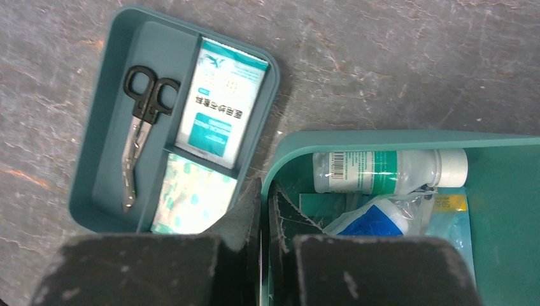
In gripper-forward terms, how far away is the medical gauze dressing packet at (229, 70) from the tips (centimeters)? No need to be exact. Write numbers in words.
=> twelve centimetres
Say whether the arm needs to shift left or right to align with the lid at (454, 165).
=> right
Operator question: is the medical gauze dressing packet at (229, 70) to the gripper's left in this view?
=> yes
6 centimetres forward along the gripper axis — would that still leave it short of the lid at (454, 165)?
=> no
